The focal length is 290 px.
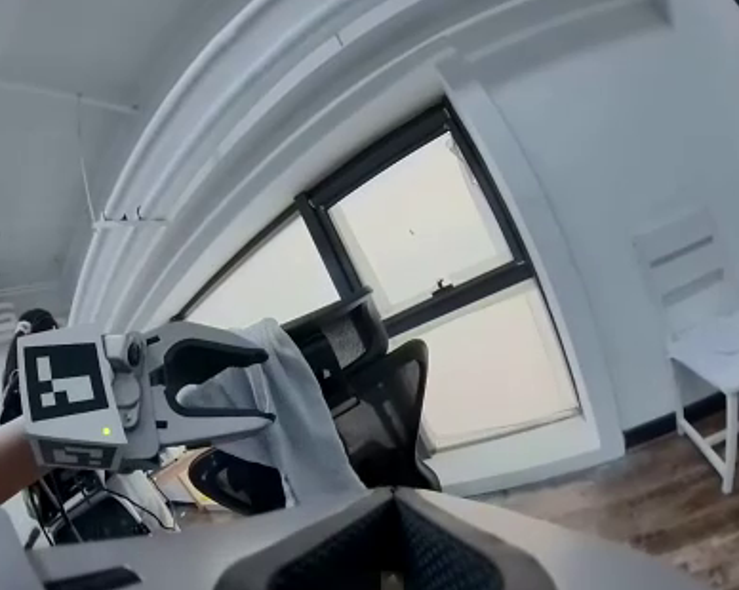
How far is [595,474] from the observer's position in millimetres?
817

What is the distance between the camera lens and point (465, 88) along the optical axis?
3.172 feet

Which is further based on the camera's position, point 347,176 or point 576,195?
point 347,176

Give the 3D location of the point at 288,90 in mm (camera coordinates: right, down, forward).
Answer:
(-351, -890, 1139)

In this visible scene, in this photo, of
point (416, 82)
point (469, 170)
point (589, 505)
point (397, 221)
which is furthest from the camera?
point (397, 221)

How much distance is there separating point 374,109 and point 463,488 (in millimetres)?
1762

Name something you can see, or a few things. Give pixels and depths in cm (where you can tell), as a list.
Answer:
- garment [282,415]
- chair [383,398]: 52.9 cm

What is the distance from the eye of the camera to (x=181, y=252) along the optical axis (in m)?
1.736

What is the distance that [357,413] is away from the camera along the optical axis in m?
0.494

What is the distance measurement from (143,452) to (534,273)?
137.8 centimetres

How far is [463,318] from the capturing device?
4.529 ft

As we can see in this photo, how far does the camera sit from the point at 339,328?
434 mm

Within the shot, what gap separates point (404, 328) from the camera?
58.60 inches

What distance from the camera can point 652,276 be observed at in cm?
76.1

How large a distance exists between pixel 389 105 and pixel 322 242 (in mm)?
747

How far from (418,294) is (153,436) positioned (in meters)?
1.356

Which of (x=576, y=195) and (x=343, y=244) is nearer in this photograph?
(x=576, y=195)

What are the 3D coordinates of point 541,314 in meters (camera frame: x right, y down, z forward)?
(0.807, 0.072, 1.218)
